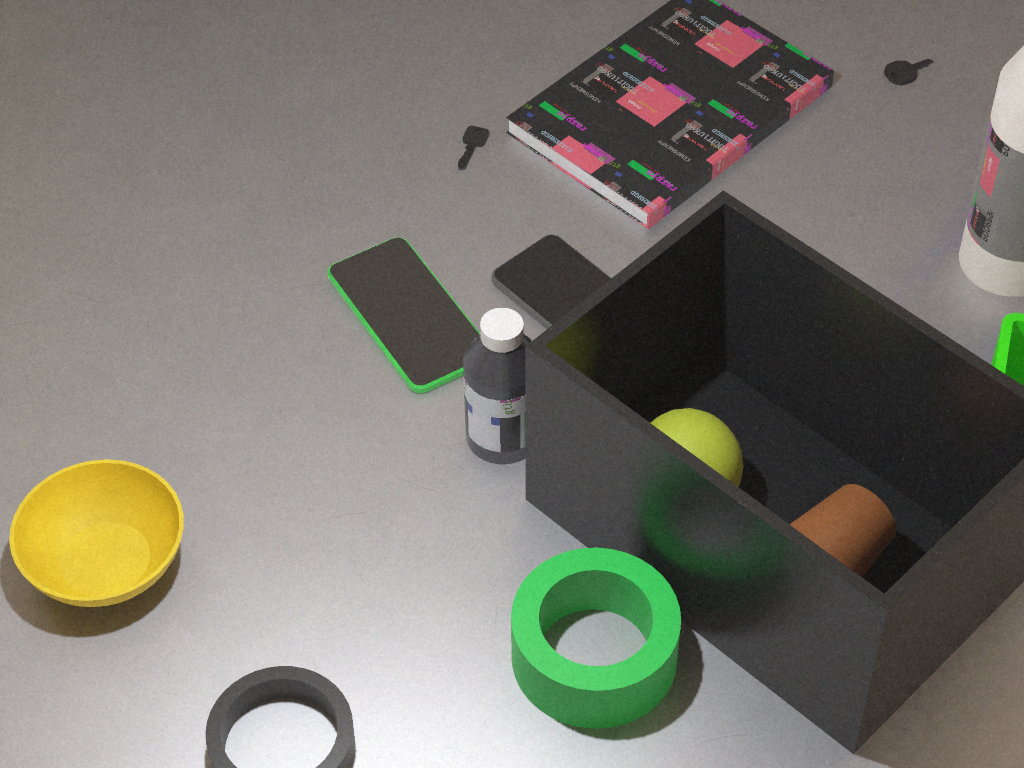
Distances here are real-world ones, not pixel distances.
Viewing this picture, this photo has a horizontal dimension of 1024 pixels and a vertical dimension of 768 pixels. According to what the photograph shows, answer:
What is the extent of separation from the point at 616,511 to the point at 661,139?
41.7 centimetres

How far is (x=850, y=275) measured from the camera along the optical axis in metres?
1.46

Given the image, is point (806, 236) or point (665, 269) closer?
point (665, 269)

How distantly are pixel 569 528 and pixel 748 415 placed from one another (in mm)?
171

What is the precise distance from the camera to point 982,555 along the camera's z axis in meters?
1.38

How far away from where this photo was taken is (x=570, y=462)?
1468 millimetres

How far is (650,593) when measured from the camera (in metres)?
1.44

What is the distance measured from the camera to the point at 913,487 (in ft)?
5.04

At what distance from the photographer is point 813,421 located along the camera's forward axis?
1.58 metres

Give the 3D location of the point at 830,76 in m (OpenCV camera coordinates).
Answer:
(0.268, -0.259, 1.812)

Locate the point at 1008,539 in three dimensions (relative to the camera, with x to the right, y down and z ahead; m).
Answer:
(0.325, 0.102, 1.406)

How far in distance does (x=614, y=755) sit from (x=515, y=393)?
0.26 metres

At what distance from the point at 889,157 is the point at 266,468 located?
1.919 ft

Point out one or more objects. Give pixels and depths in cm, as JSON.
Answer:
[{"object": "key", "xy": [472, 143], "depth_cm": 177.9}, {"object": "book", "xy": [669, 106], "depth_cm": 178.4}]

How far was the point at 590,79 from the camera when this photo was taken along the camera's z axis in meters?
1.81

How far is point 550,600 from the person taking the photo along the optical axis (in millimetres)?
1455

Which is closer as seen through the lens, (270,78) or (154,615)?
(154,615)

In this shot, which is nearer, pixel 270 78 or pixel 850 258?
pixel 850 258
